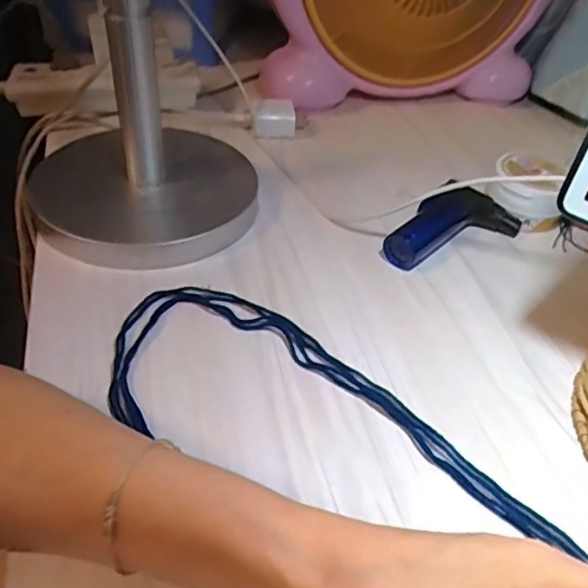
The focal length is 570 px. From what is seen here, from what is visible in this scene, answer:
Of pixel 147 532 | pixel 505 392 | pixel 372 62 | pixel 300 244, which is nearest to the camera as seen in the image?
pixel 147 532

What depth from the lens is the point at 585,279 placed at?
0.433 meters

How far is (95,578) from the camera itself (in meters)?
0.246

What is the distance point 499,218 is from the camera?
0.472 m

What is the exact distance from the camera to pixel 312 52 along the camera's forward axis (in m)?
0.604

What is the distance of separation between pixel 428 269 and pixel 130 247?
221 mm

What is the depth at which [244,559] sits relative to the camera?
186mm

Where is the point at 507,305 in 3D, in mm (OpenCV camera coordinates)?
(153, 8, 410)

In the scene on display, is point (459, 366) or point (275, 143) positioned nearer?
point (459, 366)

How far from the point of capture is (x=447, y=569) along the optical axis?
0.174 metres

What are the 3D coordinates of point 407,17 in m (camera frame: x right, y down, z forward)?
(0.118, -0.287, 0.595)

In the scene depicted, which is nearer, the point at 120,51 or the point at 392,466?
the point at 392,466

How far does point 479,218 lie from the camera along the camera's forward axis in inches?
18.20

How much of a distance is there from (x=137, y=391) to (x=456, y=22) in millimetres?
525

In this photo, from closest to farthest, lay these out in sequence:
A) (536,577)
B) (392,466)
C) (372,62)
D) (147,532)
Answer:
(536,577)
(147,532)
(392,466)
(372,62)

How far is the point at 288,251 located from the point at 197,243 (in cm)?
7.2

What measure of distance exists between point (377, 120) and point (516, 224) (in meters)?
0.221

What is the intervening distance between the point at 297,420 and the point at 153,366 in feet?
0.305

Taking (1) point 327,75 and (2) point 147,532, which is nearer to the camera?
(2) point 147,532

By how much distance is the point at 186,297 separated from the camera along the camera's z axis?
0.385 m

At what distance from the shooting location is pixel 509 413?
1.117 ft

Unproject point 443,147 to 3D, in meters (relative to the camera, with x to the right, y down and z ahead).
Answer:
(0.158, -0.155, 0.603)

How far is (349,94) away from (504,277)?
1.043 feet
